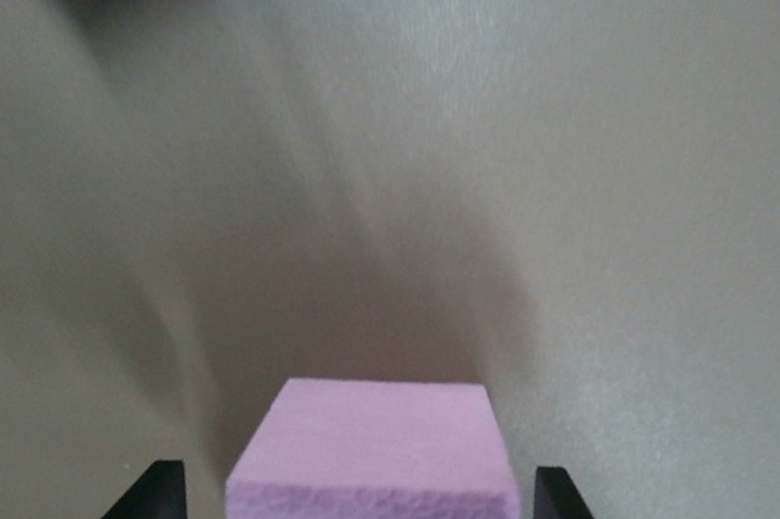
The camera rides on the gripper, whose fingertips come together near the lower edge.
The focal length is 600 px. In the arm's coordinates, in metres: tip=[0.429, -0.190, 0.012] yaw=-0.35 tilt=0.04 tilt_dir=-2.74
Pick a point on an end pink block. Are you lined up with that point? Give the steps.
End pink block: at (374, 496)
Going straight down, the gripper lands at: (361, 497)
Gap right in the picture ≈ 0.007 m
Gap up in the picture ≈ 0.022 m
Picture right, in the arm's axes = (cos(yaw), sin(yaw)) = (cos(-0.35), sin(-0.35)) = (0.939, -0.343)
Picture up, in the arm's axes = (-sin(yaw), cos(yaw)) = (0.343, 0.939)
Move = gap right × picture right + gap up × picture up = 0.007 × (0.939, -0.343) + 0.022 × (0.343, 0.939) = (0.014, 0.018) m
Goal = tip + move = (0.429, -0.190) + (0.014, 0.018) = (0.443, -0.172) m
Distance to move = √(0.014² + 0.018²) = 0.023 m
Lined up (within 0.02 m)? 0.023 ≥ 0.02, so no
